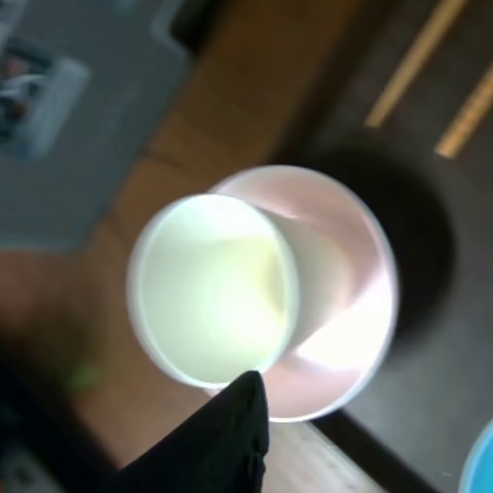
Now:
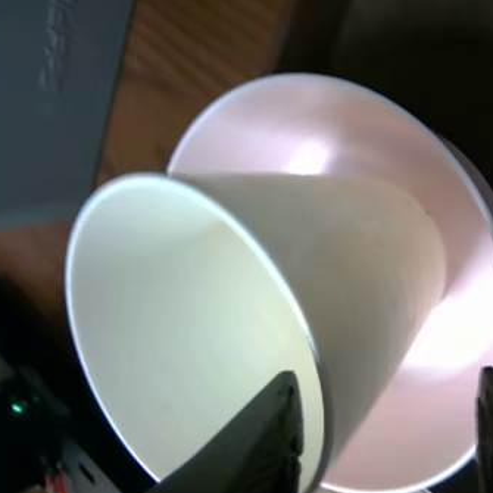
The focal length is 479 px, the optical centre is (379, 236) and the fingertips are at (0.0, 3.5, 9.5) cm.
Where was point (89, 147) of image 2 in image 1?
[98, 200]
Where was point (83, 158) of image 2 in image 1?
[90, 206]
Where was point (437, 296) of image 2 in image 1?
[341, 306]
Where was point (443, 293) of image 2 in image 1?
[346, 304]
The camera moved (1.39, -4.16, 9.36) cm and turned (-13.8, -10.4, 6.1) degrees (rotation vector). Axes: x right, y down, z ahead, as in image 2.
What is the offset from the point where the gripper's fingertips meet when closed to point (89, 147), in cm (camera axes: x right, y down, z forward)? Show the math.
Match in image 1: (98, 200)
Lens distortion: small
Without the rotation = (98, 200) rotated by (13.8, 10.4, -6.1) degrees = (189, 113)
Disparity in x = 189 − 89 = 100 px
Pixels from centre = 189 − 379 = -190 px
Depth = (focal length × move right − pixels from centre × move ahead) / disparity = (479 × 1.39 − (-190) × 9.36) / 100 = (665.81 − (-1778.4)) / 100 = 2444.21 / 100 = 24.4 cm
Right of the camera ≈ -14.9 cm
Down from the camera ≈ -4.6 cm
Offset = (right, down, depth) − fingertips = (-14.9, -4.6, 24.4) − (0.0, 3.5, 9.5) = (-14.9, -8.1, 14.9) cm
Between the fingers? no
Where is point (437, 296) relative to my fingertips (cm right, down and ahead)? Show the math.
Match in image 1: (341, 306)
Lens distortion: small
Without the rotation = (341, 306) rotated by (13.8, 10.4, -6.1) degrees = (430, 189)
Disparity in y = 189 − 296 = -107 px
Pixels from centre = 189 − 236 = -47 px
Depth = (focal length × move down − pixels from centre × move ahead) / disparity = (479 × (-4.16) − (-47) × 9.36) / (-107) = (-1992.64 − (-439.92)) / (-107) = -1552.72 / (-107) = 14.5 cm
Right of the camera = (x − centre x) × depth / focal length = (437 − 379) × 14.5 / 479 = 1.8 cm
Down from the camera = (y − centre y) × depth / focal length = (296 − 236) × 14.5 / 479 = 1.8 cm
Offset = (right, down, depth) − fingertips = (1.8, 1.8, 14.5) − (0.0, 3.5, 9.5) = (1.8, -1.7, 5.0) cm
Between the fingers? no
